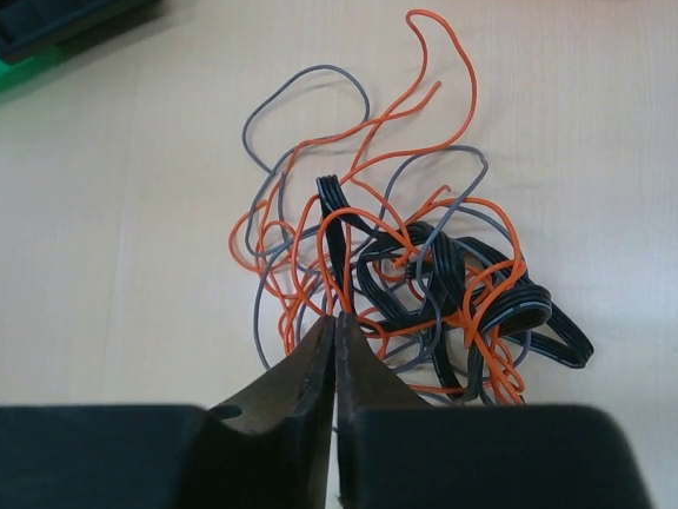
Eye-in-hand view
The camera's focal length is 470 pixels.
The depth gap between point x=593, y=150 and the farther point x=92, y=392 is 79 millimetres.
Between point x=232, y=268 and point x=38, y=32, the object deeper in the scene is point x=38, y=32.
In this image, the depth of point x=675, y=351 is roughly 166 millimetres.
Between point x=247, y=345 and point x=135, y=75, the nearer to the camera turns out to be point x=247, y=345.
